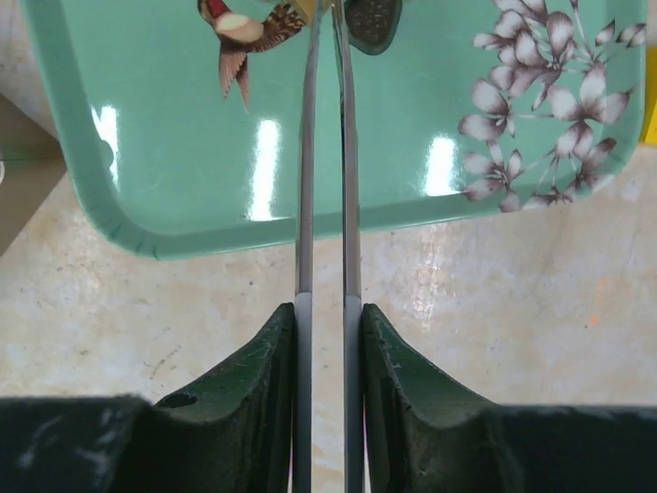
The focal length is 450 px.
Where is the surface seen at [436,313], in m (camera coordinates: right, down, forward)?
(0.068, 0.042, 0.277)

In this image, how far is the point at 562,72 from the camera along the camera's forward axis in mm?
237

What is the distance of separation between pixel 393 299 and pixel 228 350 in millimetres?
111

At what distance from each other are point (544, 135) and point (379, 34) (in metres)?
0.108

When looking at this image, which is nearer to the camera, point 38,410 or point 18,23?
point 38,410

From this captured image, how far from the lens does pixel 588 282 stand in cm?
26.9

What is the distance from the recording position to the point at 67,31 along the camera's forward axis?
23.9 cm

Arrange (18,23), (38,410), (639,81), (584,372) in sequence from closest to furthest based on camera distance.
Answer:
(38,410) → (639,81) → (18,23) → (584,372)

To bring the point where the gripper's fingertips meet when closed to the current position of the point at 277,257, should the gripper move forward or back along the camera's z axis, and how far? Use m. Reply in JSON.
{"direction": "forward", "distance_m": 0.122}

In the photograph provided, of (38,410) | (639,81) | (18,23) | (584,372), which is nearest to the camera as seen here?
(38,410)

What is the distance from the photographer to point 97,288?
0.279 m

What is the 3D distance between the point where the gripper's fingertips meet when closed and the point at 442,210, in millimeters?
128

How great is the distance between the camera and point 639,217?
0.849 ft

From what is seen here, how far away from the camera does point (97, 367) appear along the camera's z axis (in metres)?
0.292

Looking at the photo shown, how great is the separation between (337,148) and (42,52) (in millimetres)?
159

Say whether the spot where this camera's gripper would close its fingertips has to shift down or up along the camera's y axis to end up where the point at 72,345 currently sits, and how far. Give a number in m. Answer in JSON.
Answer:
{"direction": "down", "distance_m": 0.042}

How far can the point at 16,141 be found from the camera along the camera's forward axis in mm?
229

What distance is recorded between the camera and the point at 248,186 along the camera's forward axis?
0.843 feet

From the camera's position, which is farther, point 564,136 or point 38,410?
point 564,136

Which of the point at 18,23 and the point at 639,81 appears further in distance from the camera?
the point at 18,23

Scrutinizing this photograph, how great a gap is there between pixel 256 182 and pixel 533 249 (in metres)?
0.171

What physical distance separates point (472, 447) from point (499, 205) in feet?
0.730

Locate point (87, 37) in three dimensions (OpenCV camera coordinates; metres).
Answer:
(-0.129, -0.112, 0.240)

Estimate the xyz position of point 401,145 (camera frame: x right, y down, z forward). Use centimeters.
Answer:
(4.2, -5.7, 24.9)

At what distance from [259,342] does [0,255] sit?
0.812ft

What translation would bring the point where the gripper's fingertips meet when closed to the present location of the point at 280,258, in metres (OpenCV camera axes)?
(-0.030, -0.014, 0.122)

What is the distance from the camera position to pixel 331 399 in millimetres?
293
